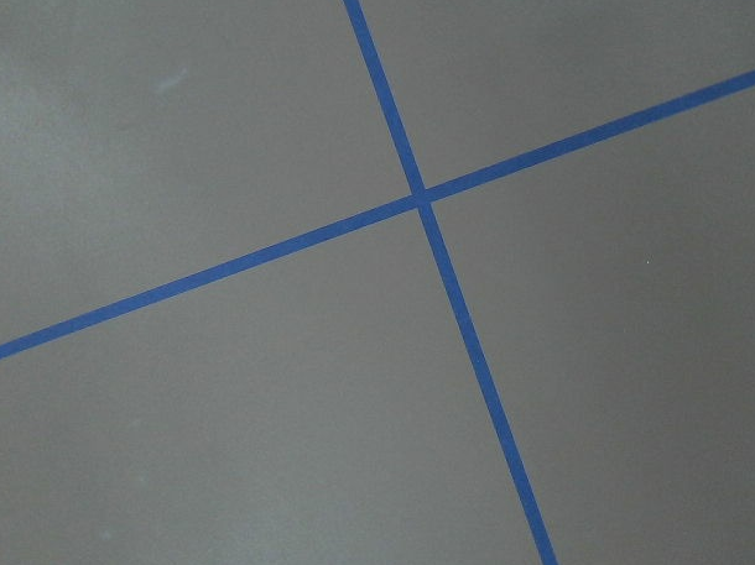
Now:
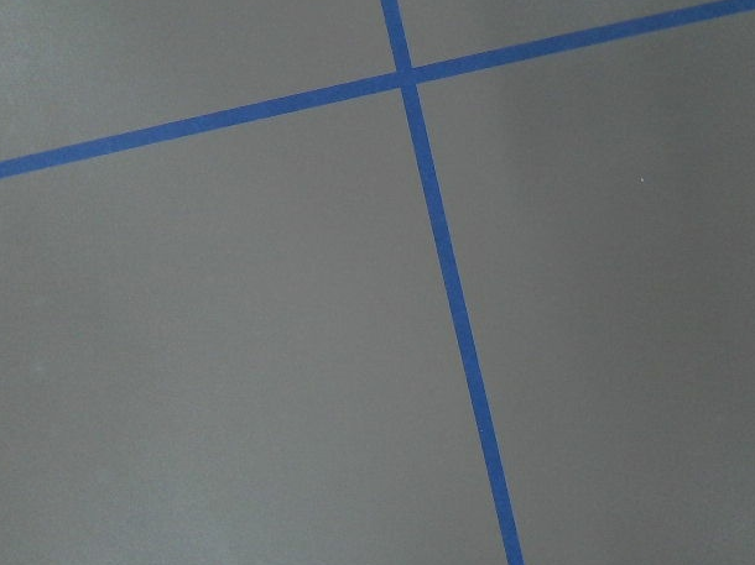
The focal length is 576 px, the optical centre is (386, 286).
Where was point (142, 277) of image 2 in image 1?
[216, 395]
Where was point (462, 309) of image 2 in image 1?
[495, 397]
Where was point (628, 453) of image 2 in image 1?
[667, 514]
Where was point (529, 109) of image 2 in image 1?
[534, 211]
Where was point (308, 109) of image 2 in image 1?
[339, 237]
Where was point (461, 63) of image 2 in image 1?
[468, 179]
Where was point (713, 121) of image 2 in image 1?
[711, 200]
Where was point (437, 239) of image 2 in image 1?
[465, 336]
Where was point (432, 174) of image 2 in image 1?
[454, 280]
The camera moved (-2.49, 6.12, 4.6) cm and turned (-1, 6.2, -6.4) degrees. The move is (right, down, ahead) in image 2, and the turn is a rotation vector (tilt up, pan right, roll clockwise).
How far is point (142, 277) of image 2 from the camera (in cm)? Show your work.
In image 1: (216, 395)
Lens distortion: small
Corrected for the turn = (216, 395) rotated by (1, -6.2, 6.4) degrees = (135, 365)
Parallax in y = 365 - 277 = 88 px
Pixels from centre = 365 - 286 = 79 px
Depth = (focal length * move down - pixels from centre * move ahead) / parallax = (576 * 6.12 - 79 * 4.6) / 88 = (3525.12 - 363.4) / 88 = 3161.72 / 88 = 35.9 cm
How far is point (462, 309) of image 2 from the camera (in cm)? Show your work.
In image 1: (495, 397)
Lens distortion: small
Corrected for the turn = (495, 397) rotated by (1, -6.2, 6.4) degrees = (419, 393)
Parallax in y = 393 - 309 = 84 px
Pixels from centre = 393 - 286 = 107 px
Depth = (focal length * move down - pixels from centre * move ahead) / parallax = (576 * 6.12 - 107 * 4.6) / 84 = (3525.12 - 492.2) / 84 = 3032.92 / 84 = 36.1 cm
